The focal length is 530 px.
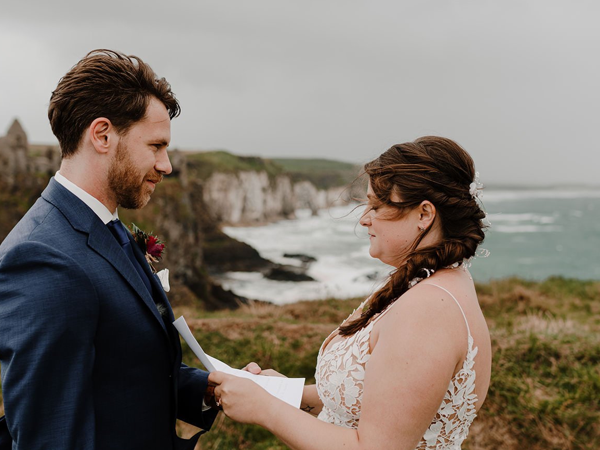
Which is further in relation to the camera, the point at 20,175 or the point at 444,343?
the point at 20,175

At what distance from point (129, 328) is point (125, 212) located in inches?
2155

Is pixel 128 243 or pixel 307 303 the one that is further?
pixel 307 303

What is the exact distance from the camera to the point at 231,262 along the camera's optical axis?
75.1 metres

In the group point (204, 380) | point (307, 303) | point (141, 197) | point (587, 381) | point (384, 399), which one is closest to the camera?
point (384, 399)

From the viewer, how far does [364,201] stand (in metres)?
2.39

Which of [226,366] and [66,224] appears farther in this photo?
[226,366]

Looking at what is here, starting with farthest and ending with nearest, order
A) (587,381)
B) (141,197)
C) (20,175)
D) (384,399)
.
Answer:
(20,175) → (587,381) → (141,197) → (384,399)

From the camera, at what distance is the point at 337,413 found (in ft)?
7.47

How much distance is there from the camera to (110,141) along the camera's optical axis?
2127mm

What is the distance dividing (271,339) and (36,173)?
59179 mm

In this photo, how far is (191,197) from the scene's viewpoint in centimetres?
6641

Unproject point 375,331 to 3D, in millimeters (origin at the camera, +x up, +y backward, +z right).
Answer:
(-437, -2134, 307)

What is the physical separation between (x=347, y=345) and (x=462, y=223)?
0.72 m

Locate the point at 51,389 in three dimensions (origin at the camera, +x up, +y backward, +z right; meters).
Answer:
(-0.55, -1.73, -0.83)

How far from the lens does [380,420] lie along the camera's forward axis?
184cm

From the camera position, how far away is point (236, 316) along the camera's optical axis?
9.69 m

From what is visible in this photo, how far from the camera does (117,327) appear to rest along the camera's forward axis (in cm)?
195

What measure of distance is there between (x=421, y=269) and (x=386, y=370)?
48 cm

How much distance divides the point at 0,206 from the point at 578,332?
191 feet

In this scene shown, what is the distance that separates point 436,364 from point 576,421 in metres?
4.81

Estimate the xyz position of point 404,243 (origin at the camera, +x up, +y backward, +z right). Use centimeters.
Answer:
(-8, -226, 45)

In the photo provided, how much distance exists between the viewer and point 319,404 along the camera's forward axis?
8.90 ft
